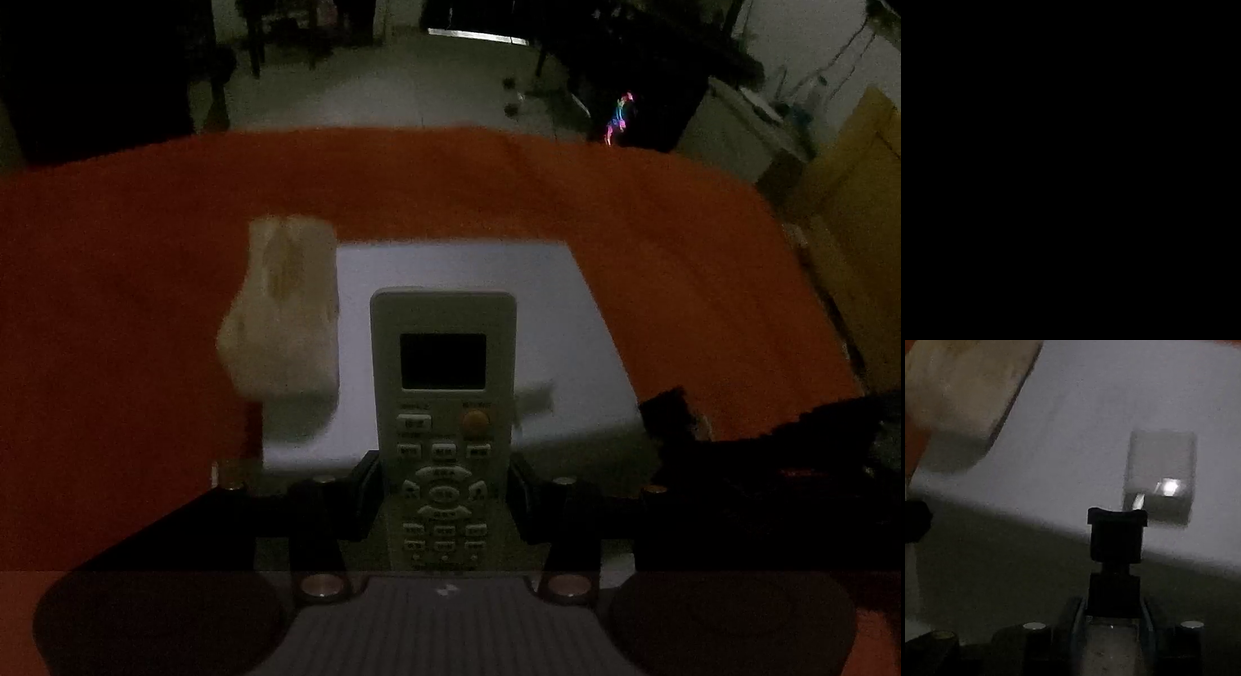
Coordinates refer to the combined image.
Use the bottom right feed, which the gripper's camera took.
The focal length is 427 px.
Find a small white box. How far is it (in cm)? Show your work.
Location: (1162, 476)
Opposite edges: (1125, 473), (1195, 480)
Span in the image = √((1195 - 1125)² + (480 - 473)²) = 70 px
Real span ≈ 5.9 cm
Distance from the camera = focal length × real span / span in the image = 427 × 5.9 / 70 = 36.0 cm
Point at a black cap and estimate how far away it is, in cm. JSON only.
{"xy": [1116, 533], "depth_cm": 13.2}
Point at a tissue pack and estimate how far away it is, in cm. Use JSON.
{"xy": [971, 374], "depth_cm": 35.3}
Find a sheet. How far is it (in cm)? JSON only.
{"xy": [1228, 397], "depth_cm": 40.4}
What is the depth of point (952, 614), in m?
0.366
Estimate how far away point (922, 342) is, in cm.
32.6
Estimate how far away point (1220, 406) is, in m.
0.398
